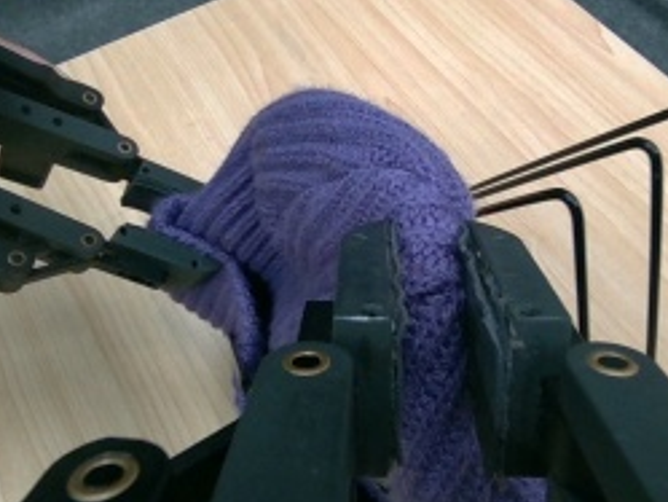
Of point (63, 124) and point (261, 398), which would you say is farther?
point (63, 124)

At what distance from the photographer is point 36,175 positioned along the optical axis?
233 mm

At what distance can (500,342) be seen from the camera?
0.078m

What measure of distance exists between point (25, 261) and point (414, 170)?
0.127 m

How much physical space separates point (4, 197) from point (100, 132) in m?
0.044

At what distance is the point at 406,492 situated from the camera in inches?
3.72

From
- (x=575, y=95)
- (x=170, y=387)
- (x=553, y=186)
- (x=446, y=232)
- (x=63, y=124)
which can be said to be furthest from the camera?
(x=575, y=95)

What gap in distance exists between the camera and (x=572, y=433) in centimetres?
6.5

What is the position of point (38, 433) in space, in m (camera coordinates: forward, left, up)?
(0.310, 0.149, -0.093)

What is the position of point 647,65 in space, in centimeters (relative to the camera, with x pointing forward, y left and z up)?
(40.4, -22.9, 13.5)

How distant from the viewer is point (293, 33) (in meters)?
0.436

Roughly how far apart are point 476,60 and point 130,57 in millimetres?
253

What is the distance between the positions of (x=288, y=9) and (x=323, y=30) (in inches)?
1.43

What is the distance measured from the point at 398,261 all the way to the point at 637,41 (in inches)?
54.56

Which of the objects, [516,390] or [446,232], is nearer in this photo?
[516,390]

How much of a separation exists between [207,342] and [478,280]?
257 mm

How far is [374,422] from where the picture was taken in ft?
0.256

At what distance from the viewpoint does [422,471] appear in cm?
9.3

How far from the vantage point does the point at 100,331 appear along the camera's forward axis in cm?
33.4

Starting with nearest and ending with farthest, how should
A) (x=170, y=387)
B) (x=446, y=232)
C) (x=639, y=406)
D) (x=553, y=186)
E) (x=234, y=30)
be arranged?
(x=639, y=406) → (x=446, y=232) → (x=170, y=387) → (x=553, y=186) → (x=234, y=30)

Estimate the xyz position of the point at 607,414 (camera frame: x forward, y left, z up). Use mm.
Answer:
(59, -29, -17)

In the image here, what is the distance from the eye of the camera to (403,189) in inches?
5.07

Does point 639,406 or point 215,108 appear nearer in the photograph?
point 639,406
